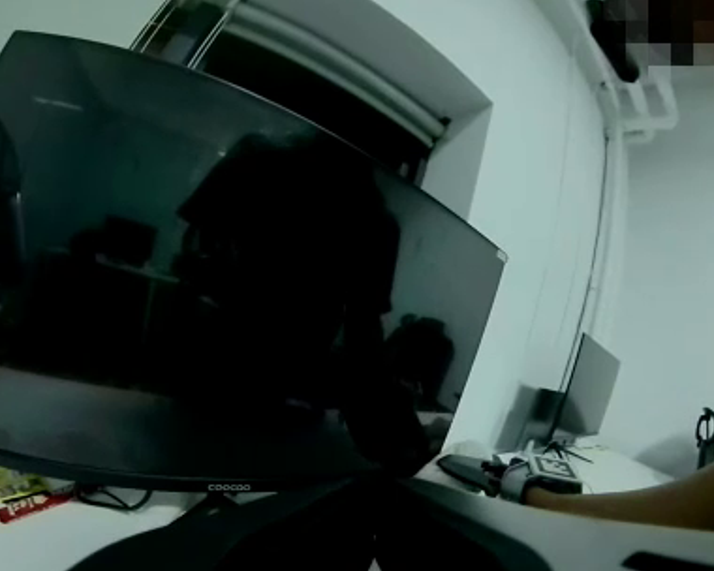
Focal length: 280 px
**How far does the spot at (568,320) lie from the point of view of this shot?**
approximately 1.110 meters

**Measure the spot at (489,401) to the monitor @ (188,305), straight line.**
approximately 0.910 meters

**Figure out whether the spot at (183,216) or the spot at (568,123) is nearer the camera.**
the spot at (183,216)

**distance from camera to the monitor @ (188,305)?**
approximately 0.202 meters

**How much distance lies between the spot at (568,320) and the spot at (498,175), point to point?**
approximately 0.817 meters

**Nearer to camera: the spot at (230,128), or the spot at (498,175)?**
the spot at (230,128)

